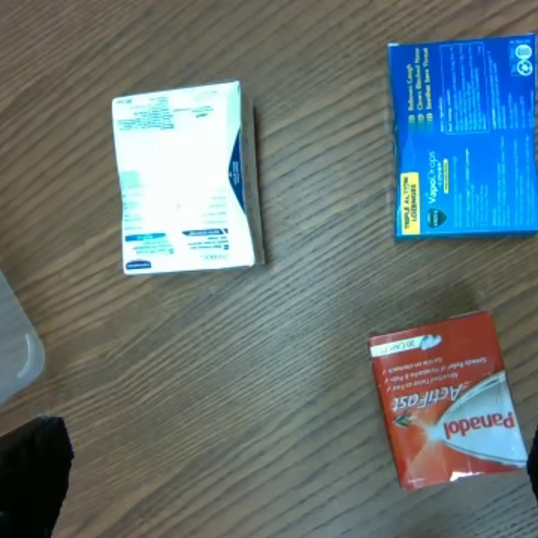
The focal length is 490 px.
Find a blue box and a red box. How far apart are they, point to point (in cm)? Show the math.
Blue box: at (462, 81), depth ~ 27.3 cm
Red box: at (455, 435), depth ~ 26.7 cm
Difference across the image ~ 19.8 cm
Depth difference = 27.3 - 26.7 = 0.6 cm
Distance = sqrt(difference across the image**2 + depth difference**2) = sqrt(19.8**2 + 0.6**2) = 19.8 cm
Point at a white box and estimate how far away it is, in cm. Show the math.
Location: (183, 127)
Edges: (181, 89), (194, 270)
Size in the image = sqrt((194 - 181)**2 + (270 - 89)**2) = 181 px
True size ~ 10.7 cm
Distance = focal length * true size / size in the image = 490 * 10.7 / 181 = 29.0 cm
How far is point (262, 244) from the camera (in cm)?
31.2
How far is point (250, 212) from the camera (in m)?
0.29
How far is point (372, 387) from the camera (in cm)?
30.4
